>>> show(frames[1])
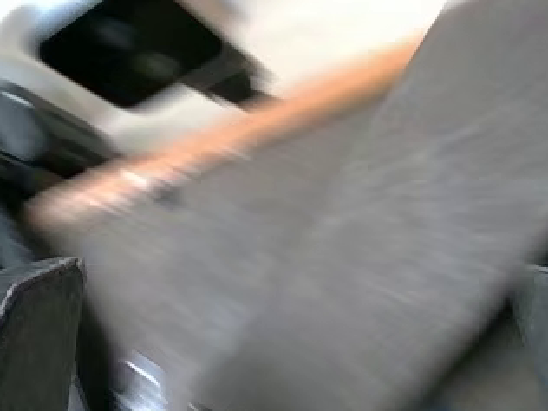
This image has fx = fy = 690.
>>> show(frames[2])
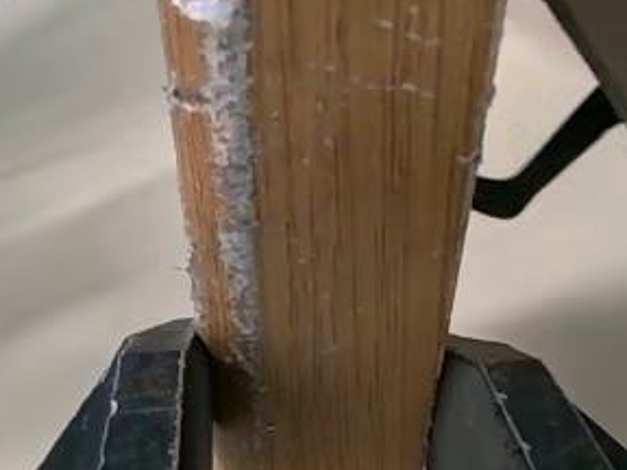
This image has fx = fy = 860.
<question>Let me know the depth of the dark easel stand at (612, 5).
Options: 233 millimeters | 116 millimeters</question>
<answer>116 millimeters</answer>
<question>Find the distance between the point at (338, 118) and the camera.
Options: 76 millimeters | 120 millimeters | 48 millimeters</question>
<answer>76 millimeters</answer>
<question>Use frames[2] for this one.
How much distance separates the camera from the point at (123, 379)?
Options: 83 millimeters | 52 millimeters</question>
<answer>83 millimeters</answer>
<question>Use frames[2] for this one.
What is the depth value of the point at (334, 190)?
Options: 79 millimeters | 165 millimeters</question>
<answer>79 millimeters</answer>
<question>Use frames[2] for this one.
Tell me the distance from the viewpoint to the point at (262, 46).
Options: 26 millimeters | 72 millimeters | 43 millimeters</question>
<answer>72 millimeters</answer>
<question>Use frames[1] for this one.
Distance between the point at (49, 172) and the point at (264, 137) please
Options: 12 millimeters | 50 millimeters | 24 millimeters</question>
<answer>50 millimeters</answer>
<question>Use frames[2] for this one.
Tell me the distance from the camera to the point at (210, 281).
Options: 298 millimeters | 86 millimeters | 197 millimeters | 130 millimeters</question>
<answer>86 millimeters</answer>
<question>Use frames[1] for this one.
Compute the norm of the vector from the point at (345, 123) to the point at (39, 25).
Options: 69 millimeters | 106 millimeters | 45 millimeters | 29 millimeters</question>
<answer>69 millimeters</answer>
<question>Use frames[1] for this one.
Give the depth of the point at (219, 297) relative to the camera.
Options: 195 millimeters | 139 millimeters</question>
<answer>139 millimeters</answer>
